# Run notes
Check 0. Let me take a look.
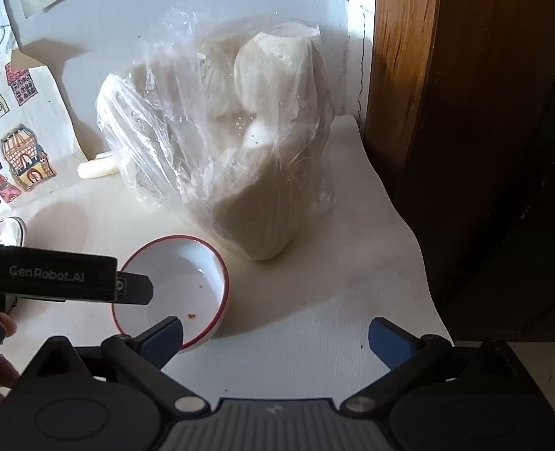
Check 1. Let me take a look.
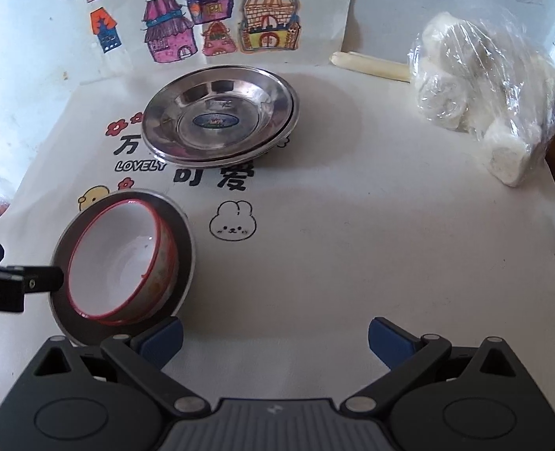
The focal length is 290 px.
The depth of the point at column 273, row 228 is 25.0 cm.
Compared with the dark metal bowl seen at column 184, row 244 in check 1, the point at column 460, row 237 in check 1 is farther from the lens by 5.6 cm.
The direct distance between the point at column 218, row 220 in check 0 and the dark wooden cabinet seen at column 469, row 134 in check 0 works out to 28.2 cm.
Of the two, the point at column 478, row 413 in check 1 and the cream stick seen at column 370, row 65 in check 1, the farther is the cream stick seen at column 370, row 65 in check 1.
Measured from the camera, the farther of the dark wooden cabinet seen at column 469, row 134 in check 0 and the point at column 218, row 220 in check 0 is the dark wooden cabinet seen at column 469, row 134 in check 0.
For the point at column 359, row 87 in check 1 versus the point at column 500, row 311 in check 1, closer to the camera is the point at column 500, row 311 in check 1.
